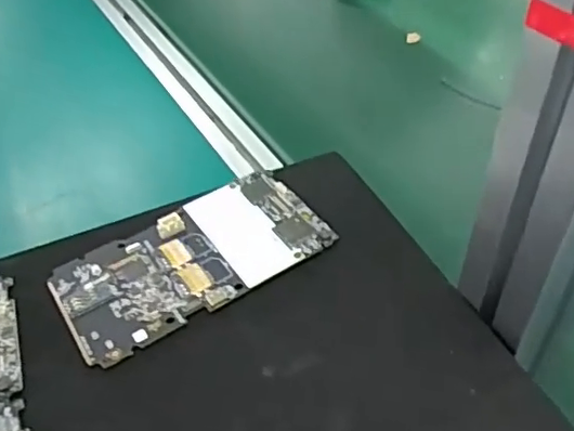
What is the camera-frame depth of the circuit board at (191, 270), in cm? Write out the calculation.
Edges: (66, 325), (307, 206)
Actual size parallel to the image plane ≈ 13.3 cm
Size in pixels = √((307 - 66)² + (325 - 206)²) = 269 px
Focal length ≈ 620 px
Distance from the camera = focal length × actual size / size in pixels = 620 × 13.3 / 269 = 30.7 cm
